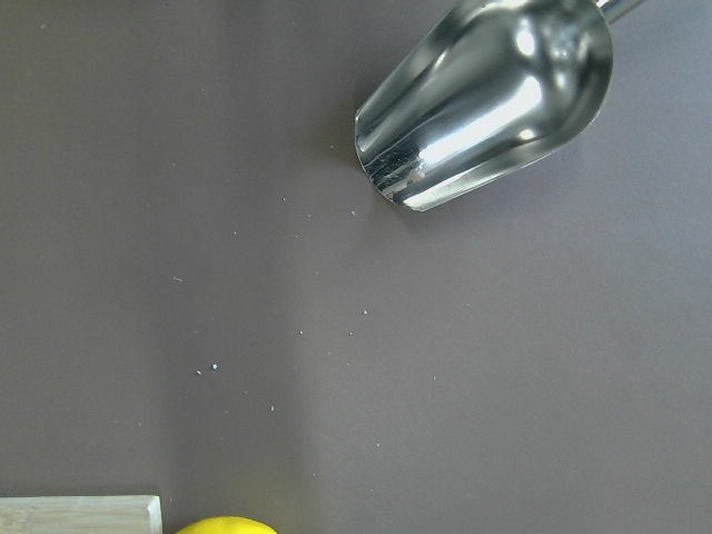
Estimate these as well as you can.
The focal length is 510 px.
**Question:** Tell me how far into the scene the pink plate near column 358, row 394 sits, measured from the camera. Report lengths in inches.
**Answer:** There isn't a pink plate in this view.

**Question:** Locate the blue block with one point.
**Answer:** I can't see the blue block here.

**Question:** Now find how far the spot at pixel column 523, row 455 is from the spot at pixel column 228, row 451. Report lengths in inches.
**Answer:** Best guess: 7.5 in.

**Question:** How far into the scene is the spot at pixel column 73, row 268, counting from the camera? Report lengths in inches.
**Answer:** It's roughly 12.8 in from the lens.

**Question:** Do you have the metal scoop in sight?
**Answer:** Yes.

